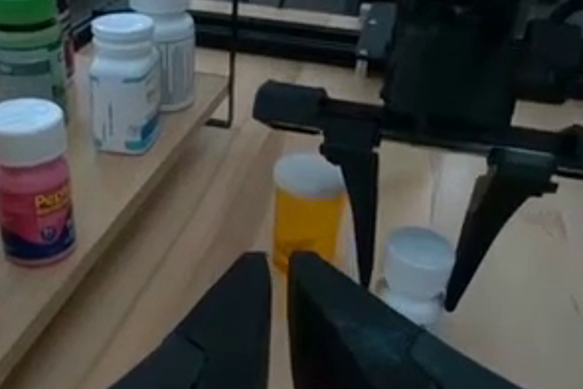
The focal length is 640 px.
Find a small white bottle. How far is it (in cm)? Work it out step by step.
Position in the image: (127, 58)
Opposite edges: (125, 14), (125, 153)
Span in the image = 153 - 14 = 139 px
Physical span ≈ 8.9 cm
Distance from the camera = focal length · physical span / span in the image = 640 · 8.9 / 139 = 41.0 cm
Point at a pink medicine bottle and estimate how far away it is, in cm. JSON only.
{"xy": [20, 123], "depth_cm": 29.2}
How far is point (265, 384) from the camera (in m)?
0.072
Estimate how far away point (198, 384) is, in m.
0.062
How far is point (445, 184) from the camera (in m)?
0.499
